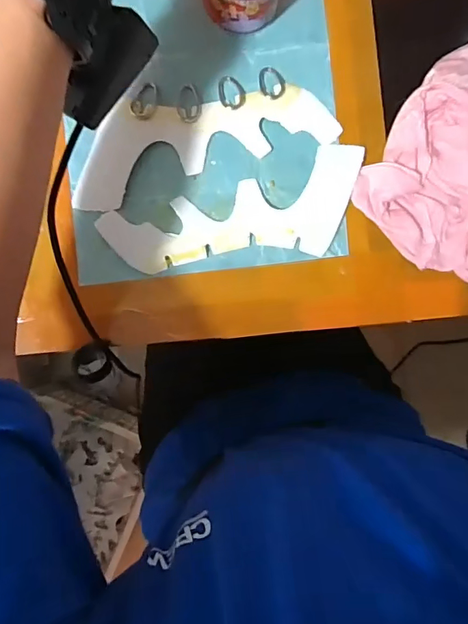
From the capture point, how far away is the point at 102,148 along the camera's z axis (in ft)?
1.180

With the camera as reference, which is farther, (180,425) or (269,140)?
(180,425)

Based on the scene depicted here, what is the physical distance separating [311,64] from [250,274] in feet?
0.596

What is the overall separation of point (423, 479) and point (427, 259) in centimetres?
17.9

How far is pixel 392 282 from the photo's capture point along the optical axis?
37.5cm

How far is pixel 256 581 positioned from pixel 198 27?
39.6 centimetres

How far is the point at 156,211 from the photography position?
1.194ft

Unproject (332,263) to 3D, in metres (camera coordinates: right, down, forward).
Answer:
(0.081, -0.040, 0.372)

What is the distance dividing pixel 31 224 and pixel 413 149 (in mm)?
293

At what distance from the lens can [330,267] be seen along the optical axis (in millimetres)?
372

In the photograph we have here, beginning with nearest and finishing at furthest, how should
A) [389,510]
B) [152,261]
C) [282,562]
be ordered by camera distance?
[282,562] → [389,510] → [152,261]

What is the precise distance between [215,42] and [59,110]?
197 mm

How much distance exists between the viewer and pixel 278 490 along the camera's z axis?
0.891 ft

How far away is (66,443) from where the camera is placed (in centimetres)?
98.6

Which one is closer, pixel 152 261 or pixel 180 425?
pixel 152 261

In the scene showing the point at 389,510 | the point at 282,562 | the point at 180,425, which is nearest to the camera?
the point at 282,562

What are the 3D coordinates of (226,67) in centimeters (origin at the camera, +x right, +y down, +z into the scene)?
(-0.6, -20.0, 37.0)

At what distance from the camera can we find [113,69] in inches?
10.56

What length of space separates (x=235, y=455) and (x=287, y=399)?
0.144 meters

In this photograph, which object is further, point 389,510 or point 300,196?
point 300,196

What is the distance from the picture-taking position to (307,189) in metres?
0.368

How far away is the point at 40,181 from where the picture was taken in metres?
0.238

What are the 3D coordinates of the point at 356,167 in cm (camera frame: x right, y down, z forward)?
(10.0, -11.8, 36.9)
